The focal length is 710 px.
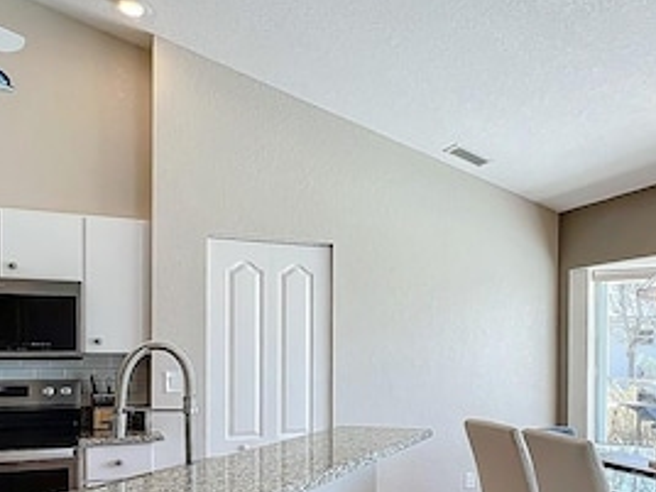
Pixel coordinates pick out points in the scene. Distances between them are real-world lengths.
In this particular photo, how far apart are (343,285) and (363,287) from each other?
139 millimetres

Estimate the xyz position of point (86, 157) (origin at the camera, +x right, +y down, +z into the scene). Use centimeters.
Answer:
(-141, -49, 477)

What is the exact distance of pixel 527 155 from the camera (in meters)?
4.53

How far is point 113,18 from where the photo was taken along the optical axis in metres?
4.62

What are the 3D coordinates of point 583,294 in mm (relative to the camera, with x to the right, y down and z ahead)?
(1998, 383, 5271)

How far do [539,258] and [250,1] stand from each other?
2.86 meters

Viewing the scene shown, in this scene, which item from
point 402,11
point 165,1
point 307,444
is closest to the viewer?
point 307,444

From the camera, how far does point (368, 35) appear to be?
3.61 m

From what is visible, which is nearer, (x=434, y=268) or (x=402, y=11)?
(x=402, y=11)

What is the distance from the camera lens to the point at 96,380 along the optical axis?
4.61 metres

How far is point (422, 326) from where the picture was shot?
15.9 feet

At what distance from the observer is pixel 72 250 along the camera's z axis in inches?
173

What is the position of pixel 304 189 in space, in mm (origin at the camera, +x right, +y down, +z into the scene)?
(-111, -329, 4714)

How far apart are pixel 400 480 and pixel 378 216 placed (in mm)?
1795

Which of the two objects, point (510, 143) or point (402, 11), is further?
point (510, 143)

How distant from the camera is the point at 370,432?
2.74 meters

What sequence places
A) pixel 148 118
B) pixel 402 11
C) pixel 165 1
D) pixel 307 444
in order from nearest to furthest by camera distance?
1. pixel 307 444
2. pixel 402 11
3. pixel 165 1
4. pixel 148 118

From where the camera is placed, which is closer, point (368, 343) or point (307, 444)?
point (307, 444)

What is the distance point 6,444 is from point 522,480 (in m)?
2.73

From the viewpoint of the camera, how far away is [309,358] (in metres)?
4.63

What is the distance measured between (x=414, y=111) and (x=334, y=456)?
8.79ft

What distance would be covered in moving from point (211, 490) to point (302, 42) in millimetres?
2767

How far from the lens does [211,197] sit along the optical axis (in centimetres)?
454
